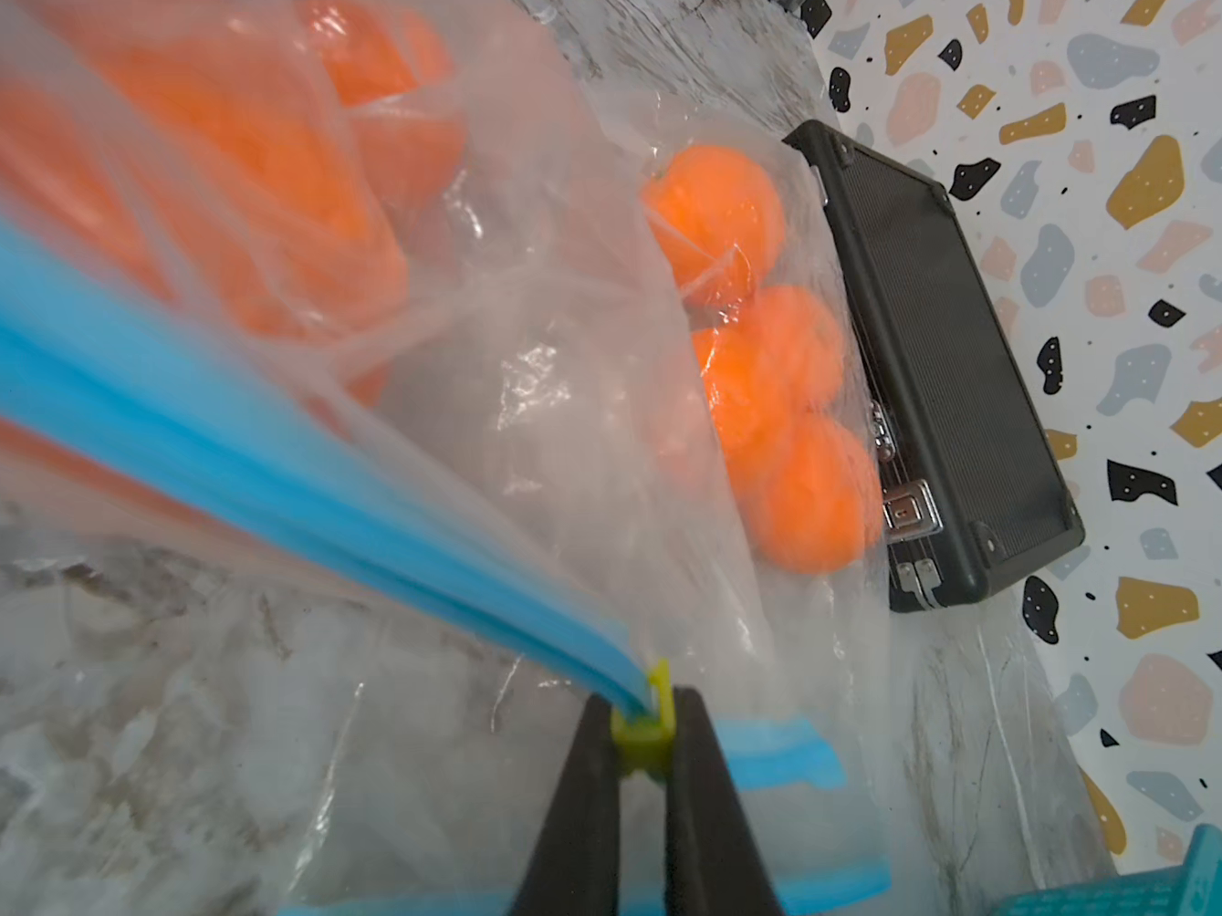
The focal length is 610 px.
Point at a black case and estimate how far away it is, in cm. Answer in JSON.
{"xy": [977, 500], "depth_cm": 35.6}
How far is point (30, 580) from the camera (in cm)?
15.2
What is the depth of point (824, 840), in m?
0.28
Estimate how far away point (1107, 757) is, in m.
0.47
